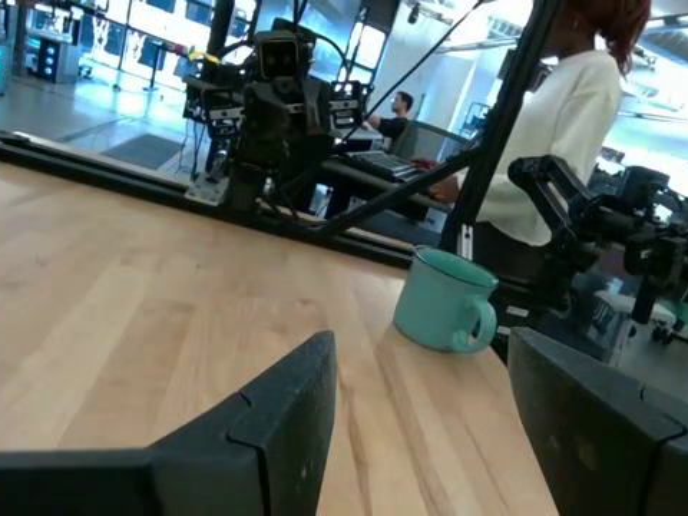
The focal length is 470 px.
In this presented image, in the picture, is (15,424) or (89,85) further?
(89,85)

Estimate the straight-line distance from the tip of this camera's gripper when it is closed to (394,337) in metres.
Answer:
0.432

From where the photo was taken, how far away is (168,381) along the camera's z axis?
13.78 inches

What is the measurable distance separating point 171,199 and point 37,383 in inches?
17.30

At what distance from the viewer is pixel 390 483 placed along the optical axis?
31.4cm

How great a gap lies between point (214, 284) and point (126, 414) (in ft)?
0.734

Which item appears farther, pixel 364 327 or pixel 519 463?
pixel 364 327

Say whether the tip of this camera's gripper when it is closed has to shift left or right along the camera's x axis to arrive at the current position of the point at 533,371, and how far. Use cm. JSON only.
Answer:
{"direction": "right", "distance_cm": 2.0}

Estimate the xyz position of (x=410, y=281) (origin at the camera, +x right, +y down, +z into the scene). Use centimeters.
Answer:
(7.9, 2.8, 54.3)

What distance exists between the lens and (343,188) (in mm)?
1226

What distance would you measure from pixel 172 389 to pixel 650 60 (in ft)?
18.585

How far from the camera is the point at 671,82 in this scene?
14.762ft

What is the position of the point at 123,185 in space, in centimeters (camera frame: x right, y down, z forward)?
(-31.9, -10.5, 69.6)

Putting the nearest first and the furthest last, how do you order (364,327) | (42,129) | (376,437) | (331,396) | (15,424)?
(331,396)
(15,424)
(376,437)
(364,327)
(42,129)

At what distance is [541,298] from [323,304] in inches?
18.78

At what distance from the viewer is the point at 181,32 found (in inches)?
180.50

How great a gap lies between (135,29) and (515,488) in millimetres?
5404

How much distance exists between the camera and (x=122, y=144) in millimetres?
4011

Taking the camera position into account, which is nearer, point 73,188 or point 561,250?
point 73,188

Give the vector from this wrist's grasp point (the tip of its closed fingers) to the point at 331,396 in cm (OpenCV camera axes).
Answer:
(-2.0, 0.9, -1.0)

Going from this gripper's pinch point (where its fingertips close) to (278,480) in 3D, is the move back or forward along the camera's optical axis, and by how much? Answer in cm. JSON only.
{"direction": "back", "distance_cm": 4.3}

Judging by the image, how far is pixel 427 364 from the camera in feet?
1.611

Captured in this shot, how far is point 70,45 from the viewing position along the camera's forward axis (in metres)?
4.841

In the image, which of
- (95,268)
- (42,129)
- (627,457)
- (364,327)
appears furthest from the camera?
(42,129)

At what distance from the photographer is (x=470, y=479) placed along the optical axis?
0.342m

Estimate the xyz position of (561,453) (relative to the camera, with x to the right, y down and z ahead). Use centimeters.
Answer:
(3.9, 3.5, 7.9)

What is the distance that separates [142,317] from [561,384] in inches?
15.92
